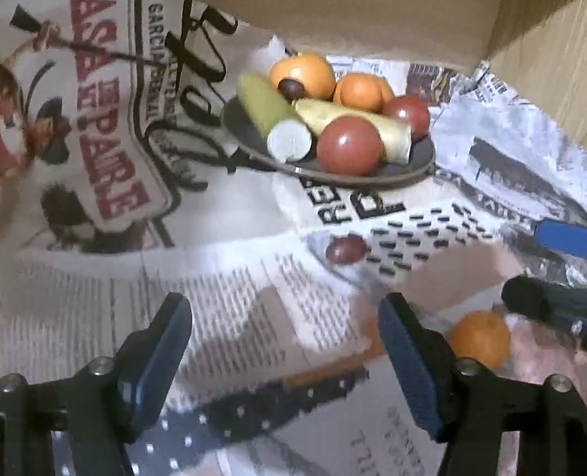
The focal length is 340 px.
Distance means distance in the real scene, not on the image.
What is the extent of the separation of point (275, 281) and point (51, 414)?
0.146 m

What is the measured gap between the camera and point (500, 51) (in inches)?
16.24

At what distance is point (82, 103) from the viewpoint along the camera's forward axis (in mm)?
222

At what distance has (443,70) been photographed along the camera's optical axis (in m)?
0.455

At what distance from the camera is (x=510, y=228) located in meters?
0.253

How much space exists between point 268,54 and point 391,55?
19.6cm

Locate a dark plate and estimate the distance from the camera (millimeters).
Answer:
(397, 178), 237 millimeters

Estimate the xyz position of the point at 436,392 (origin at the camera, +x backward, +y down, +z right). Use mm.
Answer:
(-69, 37, 33)

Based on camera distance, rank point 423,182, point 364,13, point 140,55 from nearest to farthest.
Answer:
point 140,55, point 423,182, point 364,13

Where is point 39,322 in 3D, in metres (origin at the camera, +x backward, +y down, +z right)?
(-0.136, 0.047, -0.130)

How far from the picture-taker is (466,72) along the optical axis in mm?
468

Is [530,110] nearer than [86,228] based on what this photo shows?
No

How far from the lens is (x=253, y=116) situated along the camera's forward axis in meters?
0.257

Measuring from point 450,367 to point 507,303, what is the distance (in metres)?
0.075

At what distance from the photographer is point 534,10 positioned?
0.321 meters

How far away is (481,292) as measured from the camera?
200 millimetres

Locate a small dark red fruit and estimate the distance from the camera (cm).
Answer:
(344, 250), 20.6 cm

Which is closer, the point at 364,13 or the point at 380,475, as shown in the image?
the point at 380,475

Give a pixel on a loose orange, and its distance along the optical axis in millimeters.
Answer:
[480, 338], 149 millimeters

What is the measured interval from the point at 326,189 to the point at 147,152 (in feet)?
0.492
